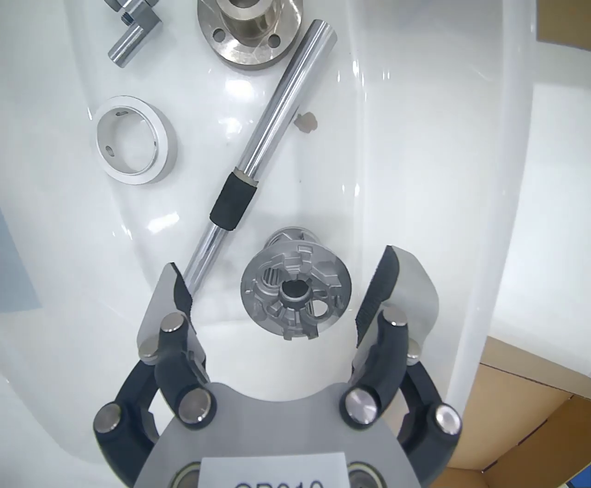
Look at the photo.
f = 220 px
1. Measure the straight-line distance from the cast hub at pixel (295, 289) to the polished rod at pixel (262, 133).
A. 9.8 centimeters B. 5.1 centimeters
A. 9.8 centimeters
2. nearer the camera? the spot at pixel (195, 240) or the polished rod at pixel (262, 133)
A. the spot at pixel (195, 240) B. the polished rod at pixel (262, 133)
B. the polished rod at pixel (262, 133)
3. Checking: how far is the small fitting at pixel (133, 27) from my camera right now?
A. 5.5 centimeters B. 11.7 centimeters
B. 11.7 centimeters
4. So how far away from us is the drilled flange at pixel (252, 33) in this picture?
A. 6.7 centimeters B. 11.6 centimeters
B. 11.6 centimeters
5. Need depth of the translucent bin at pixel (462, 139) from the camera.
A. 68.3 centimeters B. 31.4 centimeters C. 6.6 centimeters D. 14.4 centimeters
D. 14.4 centimeters
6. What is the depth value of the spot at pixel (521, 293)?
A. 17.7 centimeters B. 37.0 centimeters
A. 17.7 centimeters
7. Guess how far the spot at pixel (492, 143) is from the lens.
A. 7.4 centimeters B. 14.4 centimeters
B. 14.4 centimeters
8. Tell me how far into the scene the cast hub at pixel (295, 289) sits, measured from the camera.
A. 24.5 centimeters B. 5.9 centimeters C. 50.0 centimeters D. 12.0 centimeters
D. 12.0 centimeters
